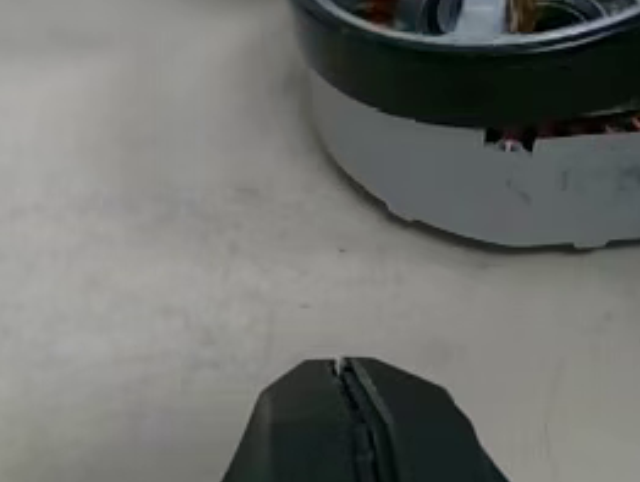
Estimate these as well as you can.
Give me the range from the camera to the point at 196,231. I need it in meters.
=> 0.184 meters
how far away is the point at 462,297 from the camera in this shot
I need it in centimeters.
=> 17.1 centimeters
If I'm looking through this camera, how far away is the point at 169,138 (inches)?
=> 8.0 inches
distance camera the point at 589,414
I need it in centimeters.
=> 15.3 centimeters
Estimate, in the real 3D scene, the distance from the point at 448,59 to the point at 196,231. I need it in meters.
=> 0.058 meters
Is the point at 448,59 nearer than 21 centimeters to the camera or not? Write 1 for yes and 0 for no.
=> 1
